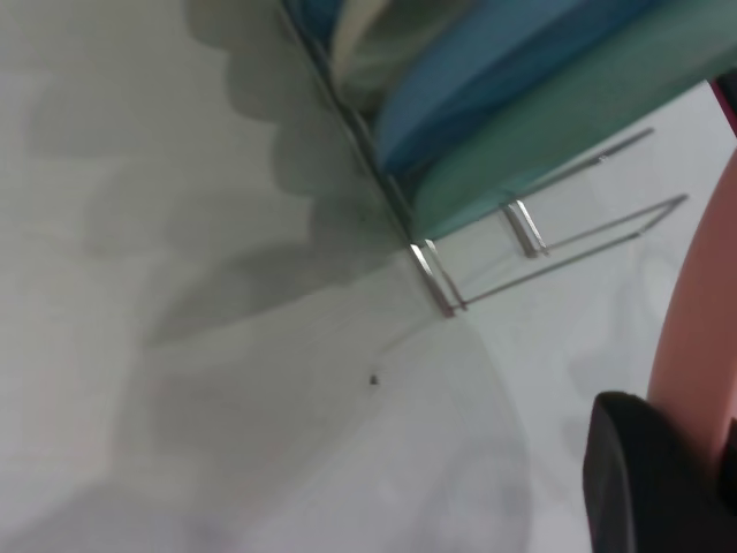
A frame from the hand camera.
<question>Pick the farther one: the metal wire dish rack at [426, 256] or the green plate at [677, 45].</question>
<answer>metal wire dish rack</answer>
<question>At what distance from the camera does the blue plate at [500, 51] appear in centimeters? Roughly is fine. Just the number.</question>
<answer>22</answer>
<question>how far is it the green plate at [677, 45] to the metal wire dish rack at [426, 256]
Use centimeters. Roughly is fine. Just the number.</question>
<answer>17</answer>
